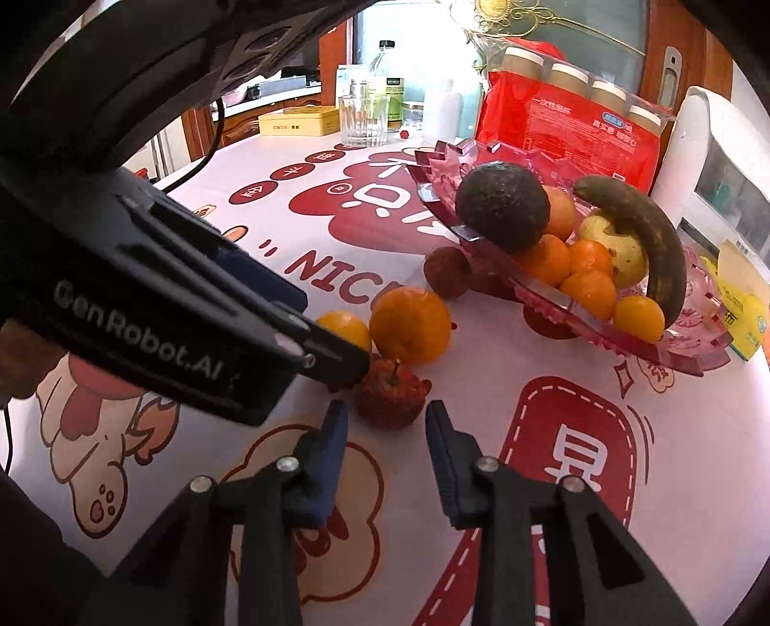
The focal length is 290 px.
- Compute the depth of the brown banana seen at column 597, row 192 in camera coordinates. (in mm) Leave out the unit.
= 163
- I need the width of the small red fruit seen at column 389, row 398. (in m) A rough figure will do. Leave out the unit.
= 0.03
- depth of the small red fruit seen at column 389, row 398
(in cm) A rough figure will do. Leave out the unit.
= 12
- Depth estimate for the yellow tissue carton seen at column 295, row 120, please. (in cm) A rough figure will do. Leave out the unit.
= 44
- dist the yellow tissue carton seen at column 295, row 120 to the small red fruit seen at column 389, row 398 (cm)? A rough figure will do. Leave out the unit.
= 57
